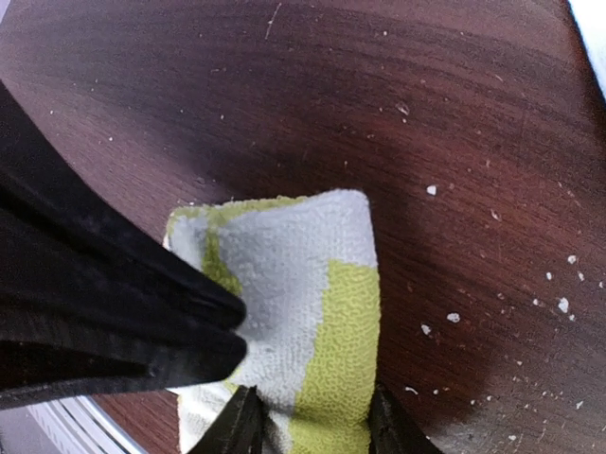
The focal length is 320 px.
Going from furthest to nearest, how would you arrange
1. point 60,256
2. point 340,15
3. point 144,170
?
point 144,170
point 340,15
point 60,256

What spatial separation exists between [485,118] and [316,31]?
0.07 meters

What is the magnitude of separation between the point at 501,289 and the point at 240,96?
0.12 meters

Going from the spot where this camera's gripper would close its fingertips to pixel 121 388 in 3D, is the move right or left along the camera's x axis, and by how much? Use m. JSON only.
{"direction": "left", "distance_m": 0.036}

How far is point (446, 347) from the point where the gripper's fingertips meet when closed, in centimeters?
4.7

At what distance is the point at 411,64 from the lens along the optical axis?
0.312 ft

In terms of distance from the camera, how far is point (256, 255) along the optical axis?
77 mm

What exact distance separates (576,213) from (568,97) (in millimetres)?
39

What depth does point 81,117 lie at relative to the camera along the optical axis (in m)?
0.15

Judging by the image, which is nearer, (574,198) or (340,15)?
(574,198)

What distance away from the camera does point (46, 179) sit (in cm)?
3.4

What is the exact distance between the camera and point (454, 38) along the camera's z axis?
0.294 ft

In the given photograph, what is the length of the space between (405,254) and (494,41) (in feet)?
0.27

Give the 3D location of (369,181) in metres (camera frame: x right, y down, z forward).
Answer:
(0.020, -0.014, 0.102)

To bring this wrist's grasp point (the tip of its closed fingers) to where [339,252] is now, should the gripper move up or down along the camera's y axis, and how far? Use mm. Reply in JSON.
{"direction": "up", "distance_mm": 49}

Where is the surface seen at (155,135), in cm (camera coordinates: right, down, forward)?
(-6.8, -4.0, 13.0)

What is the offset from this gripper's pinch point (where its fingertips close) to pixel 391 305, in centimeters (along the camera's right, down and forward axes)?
(2.6, -2.8, 0.9)

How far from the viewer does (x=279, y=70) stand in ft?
0.36

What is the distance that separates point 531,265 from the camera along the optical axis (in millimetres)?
85

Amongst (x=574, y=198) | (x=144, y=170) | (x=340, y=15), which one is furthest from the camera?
(x=144, y=170)

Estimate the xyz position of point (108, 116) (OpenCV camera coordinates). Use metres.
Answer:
(-0.106, -0.058, 0.142)

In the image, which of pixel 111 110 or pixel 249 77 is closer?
pixel 249 77

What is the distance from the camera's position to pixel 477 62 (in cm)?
8.8

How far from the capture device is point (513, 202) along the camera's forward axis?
0.09 m

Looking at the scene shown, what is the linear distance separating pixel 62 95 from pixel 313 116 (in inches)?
7.26
